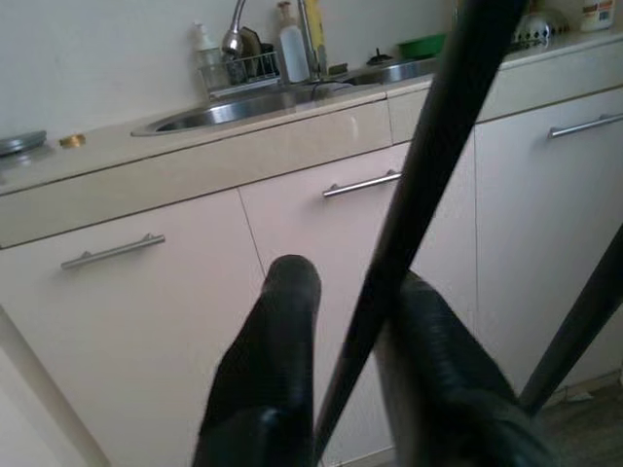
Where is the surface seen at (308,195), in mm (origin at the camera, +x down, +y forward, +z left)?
(-60, 598, 10)

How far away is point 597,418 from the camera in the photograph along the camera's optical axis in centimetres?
86.7

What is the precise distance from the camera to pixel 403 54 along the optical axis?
105.9cm

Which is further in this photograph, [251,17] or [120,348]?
[251,17]

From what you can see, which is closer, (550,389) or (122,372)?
(550,389)

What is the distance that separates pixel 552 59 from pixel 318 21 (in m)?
0.564

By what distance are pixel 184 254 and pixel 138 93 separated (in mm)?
572

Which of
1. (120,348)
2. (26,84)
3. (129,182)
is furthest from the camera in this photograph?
(26,84)

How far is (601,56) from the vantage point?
0.627m

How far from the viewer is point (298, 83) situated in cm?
98.4

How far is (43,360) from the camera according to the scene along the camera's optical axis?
0.616 m

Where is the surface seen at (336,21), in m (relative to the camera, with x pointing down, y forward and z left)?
(-0.546, 1.008, -0.054)

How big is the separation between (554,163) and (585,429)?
1.958 ft

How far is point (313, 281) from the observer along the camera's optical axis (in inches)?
3.37

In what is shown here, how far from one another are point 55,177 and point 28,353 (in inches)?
11.59

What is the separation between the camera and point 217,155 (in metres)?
0.548

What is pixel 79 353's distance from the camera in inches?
24.62

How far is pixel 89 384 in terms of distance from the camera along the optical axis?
0.653m

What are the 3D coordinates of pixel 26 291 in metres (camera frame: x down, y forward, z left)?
(0.081, 0.568, 0.416)

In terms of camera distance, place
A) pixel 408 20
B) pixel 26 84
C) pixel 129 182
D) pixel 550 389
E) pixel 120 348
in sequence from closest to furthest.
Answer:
pixel 550 389, pixel 129 182, pixel 120 348, pixel 26 84, pixel 408 20

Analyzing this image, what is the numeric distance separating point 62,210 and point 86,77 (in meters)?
0.549

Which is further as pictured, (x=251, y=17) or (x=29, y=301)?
(x=251, y=17)

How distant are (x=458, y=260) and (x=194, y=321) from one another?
468 millimetres
